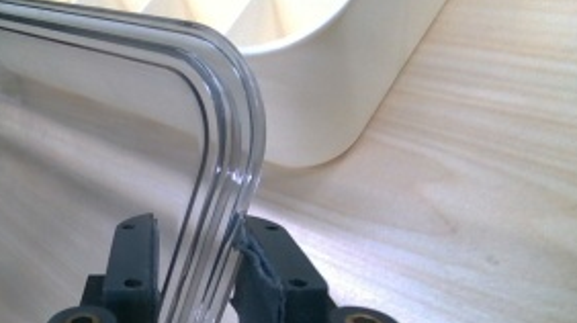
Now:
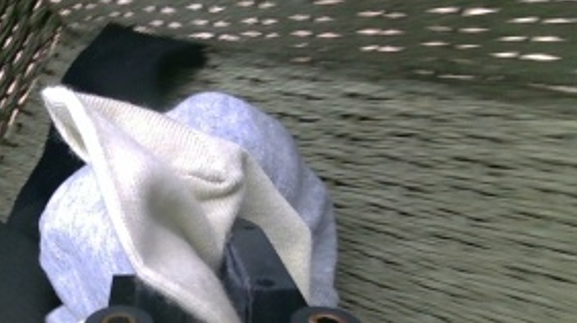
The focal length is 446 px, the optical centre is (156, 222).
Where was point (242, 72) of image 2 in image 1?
out of view
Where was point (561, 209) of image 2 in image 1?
out of view
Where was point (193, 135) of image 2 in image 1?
out of view
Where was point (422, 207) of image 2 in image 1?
out of view
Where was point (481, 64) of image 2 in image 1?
out of view
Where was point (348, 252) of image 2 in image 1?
out of view
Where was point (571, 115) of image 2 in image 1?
out of view
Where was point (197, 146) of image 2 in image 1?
out of view
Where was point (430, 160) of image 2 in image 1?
out of view
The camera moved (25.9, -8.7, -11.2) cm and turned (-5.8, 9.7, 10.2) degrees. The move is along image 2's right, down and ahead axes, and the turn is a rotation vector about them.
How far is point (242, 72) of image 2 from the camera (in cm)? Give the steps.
Same point in image 1: out of view, so can't triangulate
Estimated depth: about 22.3 cm
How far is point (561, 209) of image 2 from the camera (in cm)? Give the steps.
Same point in image 1: out of view, so can't triangulate
Estimated depth: about 15.7 cm
